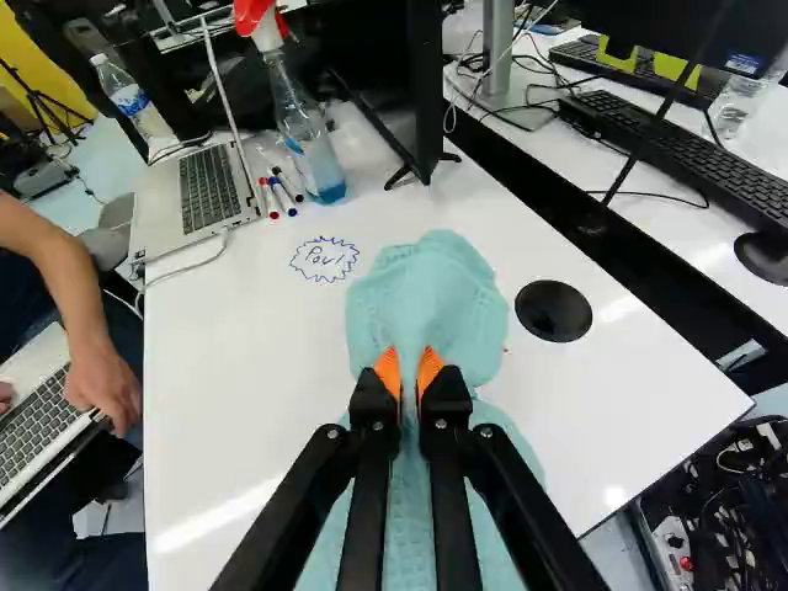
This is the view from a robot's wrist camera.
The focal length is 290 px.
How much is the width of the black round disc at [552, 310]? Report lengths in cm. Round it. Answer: 9
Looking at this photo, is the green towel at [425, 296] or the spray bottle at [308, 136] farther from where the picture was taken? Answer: spray bottle
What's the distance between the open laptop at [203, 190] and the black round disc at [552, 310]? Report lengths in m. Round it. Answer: 0.66
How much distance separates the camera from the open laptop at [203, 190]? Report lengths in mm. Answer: 572
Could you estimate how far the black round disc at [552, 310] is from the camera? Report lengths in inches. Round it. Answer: 14
